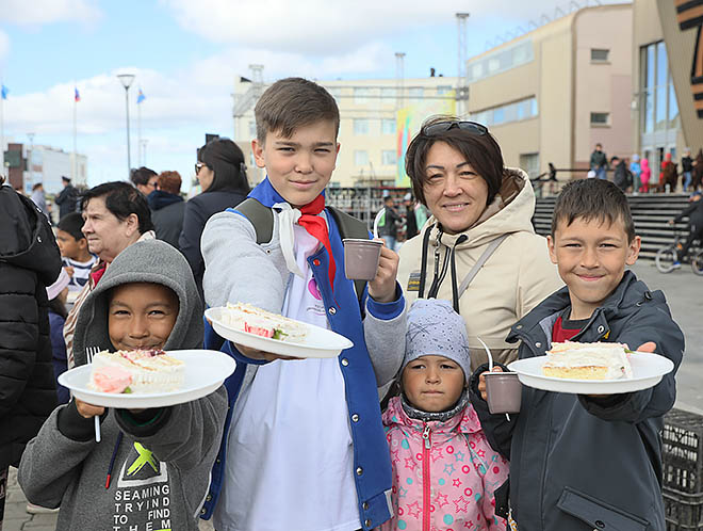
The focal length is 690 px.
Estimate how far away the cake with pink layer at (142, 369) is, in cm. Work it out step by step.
Endpoints: (91, 371), (183, 371)
Actual span: about 23.3 cm
Span in pixels = 183 - 91 = 92 px
Distance = focal length * actual span / span in pixels = 690 * 23.3 / 92 = 174.8 cm
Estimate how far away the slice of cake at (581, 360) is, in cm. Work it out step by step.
Endpoints: (544, 362), (630, 366)
Actual span: about 24.2 cm
Span in pixels = sqrt((630 - 544)^2 + (366 - 362)^2) = 86 px
Distance = focal length * actual span / span in pixels = 690 * 24.2 / 86 = 194.2 cm
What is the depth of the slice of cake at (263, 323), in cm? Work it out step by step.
Endpoints: (220, 312), (306, 335)
Actual span: about 23.4 cm
Span in pixels = sqrt((306 - 220)^2 + (335 - 312)^2) = 89 px
Distance = focal length * actual span / span in pixels = 690 * 23.4 / 89 = 181.4 cm
